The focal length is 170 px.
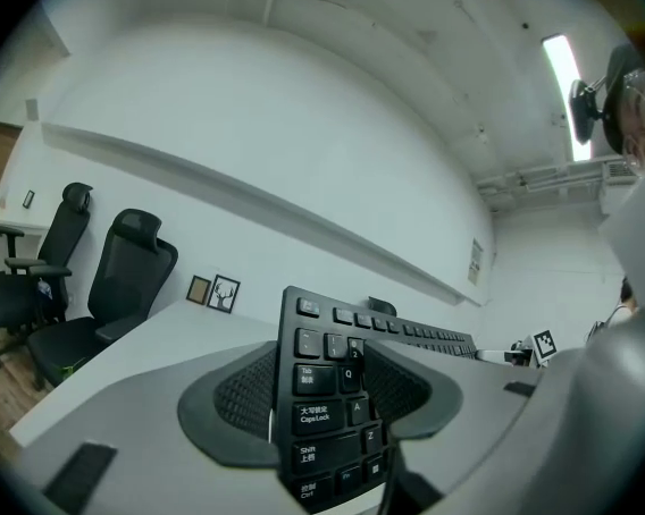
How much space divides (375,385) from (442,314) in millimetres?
2155

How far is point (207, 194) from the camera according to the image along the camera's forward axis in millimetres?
860

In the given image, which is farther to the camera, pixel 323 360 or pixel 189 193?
pixel 189 193

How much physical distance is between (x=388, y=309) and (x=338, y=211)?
82.1 centimetres

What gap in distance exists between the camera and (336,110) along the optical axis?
100.0 cm

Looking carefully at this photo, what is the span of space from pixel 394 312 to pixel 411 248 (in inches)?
20.19

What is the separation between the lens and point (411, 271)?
1381mm

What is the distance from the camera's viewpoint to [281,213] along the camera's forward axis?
1.021 meters

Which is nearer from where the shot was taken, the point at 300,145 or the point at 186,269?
the point at 186,269

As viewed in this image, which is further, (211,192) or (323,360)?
(211,192)

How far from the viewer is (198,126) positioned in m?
0.687

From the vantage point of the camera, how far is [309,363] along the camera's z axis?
0.287 feet

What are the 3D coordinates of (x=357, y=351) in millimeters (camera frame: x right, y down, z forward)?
(22, 59, 99)

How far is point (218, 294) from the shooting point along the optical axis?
88.4 centimetres

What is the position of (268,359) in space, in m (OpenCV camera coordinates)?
(-0.028, 0.052, 0.077)

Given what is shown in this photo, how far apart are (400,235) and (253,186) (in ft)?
3.356

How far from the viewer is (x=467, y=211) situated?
1.658 m

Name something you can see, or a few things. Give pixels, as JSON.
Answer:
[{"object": "keyboard", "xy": [329, 430]}]
